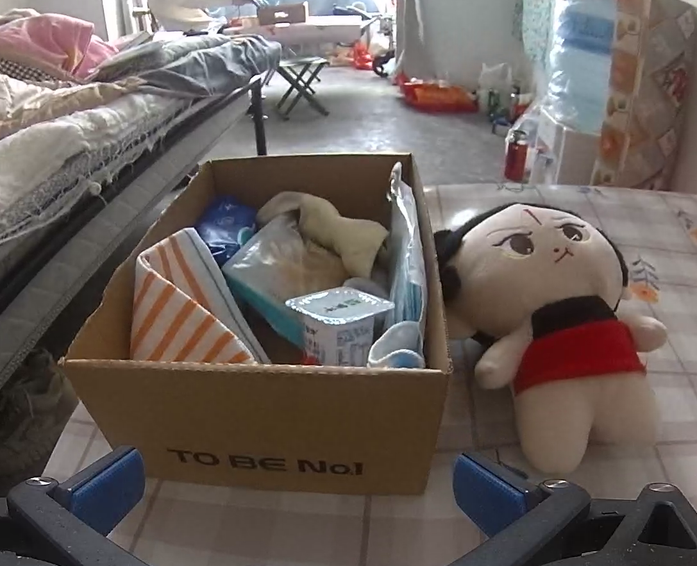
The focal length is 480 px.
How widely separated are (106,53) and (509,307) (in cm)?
126.9

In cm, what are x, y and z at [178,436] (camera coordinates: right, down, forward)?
(-9.9, 8.9, 25.9)

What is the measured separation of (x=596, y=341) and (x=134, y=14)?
337.0 centimetres

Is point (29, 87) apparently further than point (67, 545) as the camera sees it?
Yes

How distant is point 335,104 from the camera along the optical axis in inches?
100.38

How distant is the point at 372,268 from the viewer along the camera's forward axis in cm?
42.9

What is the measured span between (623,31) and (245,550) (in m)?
1.167

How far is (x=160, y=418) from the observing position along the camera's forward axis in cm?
25.0

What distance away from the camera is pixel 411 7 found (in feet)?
7.986

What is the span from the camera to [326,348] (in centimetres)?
32.3

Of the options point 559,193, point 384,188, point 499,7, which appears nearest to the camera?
point 384,188

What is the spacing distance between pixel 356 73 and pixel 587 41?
2376 mm

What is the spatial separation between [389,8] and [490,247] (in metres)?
3.707

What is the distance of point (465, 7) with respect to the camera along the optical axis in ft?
7.607

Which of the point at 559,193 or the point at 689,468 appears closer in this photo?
the point at 689,468

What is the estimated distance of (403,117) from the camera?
2.351 meters

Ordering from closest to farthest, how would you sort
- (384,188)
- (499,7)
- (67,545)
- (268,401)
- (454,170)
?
(67,545) < (268,401) < (384,188) < (454,170) < (499,7)

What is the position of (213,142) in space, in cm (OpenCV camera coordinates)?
(-37.1, -40.6, 129.5)

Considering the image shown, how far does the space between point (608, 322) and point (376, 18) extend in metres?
3.418

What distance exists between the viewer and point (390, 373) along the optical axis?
8.68 inches

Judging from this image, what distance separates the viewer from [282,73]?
2291 millimetres

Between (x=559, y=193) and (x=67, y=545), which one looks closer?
(x=67, y=545)

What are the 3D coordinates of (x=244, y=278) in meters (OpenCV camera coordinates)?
(-0.082, -0.004, 0.379)
